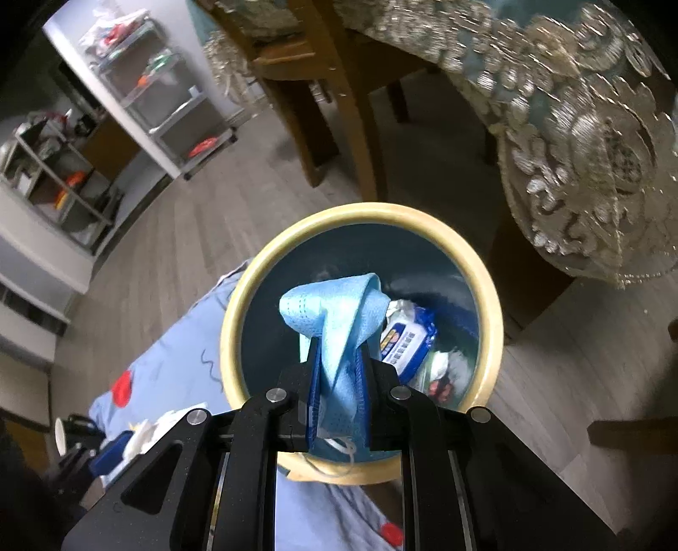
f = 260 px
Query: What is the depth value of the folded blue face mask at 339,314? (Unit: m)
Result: About 0.107 m
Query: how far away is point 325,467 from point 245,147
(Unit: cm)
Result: About 119.4 cm
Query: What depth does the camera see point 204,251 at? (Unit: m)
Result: About 0.764 m
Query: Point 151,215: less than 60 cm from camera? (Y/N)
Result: N
